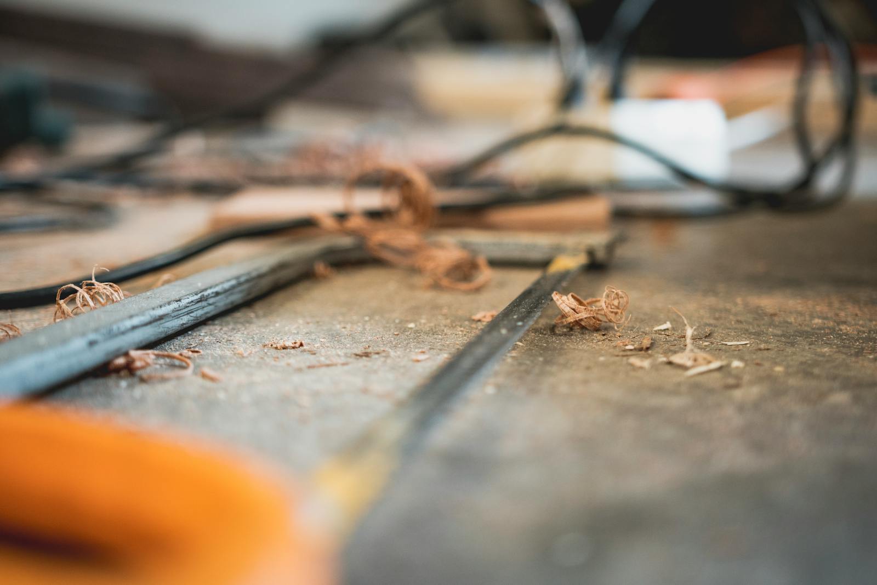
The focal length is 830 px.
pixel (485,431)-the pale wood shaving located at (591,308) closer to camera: pixel (485,431)
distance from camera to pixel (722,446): 10.1 inches
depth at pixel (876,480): 9.6 inches
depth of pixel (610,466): 9.8 inches
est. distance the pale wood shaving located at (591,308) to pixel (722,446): 4.0 inches
